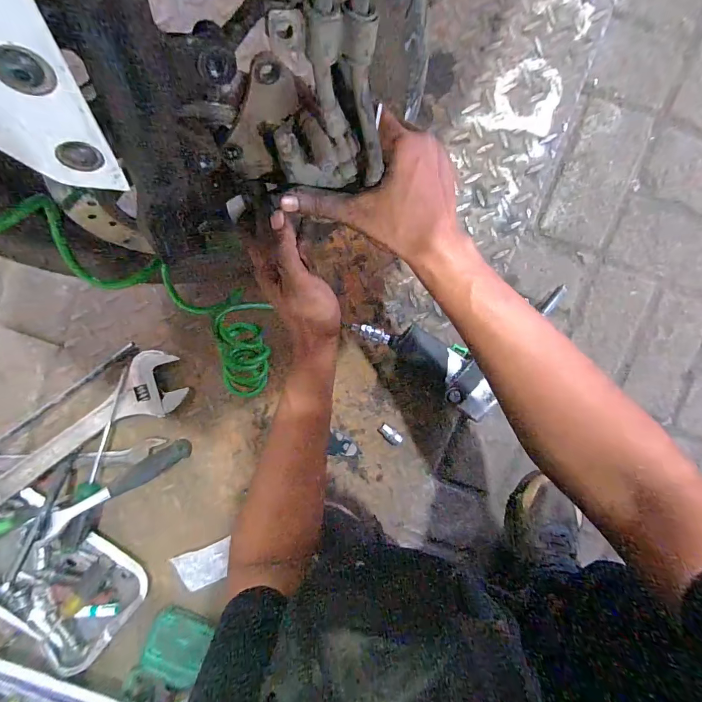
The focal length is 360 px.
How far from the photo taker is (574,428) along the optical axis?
27.9 centimetres

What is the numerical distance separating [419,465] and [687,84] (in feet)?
2.30

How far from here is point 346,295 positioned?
0.58 metres

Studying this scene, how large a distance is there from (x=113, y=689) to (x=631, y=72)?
123.1cm

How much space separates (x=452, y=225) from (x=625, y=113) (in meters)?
0.46

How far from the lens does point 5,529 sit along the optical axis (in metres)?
0.55

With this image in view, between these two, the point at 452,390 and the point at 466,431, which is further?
the point at 466,431

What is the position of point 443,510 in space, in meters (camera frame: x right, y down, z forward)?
(0.159, 0.273, 0.619)

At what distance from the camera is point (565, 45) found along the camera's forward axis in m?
0.52

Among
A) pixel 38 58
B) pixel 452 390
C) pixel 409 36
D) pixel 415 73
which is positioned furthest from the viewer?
pixel 452 390

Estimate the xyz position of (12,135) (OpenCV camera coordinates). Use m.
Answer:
(-0.167, -0.106, 0.178)

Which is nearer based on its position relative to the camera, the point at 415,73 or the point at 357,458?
the point at 415,73

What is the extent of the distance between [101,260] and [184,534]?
47.8 cm

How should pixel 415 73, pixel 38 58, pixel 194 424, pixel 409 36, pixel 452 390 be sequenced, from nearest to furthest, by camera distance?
1. pixel 38 58
2. pixel 409 36
3. pixel 415 73
4. pixel 452 390
5. pixel 194 424

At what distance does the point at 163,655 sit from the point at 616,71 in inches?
45.08

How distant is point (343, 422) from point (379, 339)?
0.15 meters

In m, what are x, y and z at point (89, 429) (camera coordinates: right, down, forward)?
(-0.397, 0.120, 0.548)

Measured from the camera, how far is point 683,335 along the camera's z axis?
58.9 cm

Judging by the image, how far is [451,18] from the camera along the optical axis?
0.52m

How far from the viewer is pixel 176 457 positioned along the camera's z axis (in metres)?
0.58

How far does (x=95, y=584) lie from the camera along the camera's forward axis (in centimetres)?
56.7

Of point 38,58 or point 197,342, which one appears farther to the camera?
point 197,342

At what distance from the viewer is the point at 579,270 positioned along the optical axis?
574 millimetres
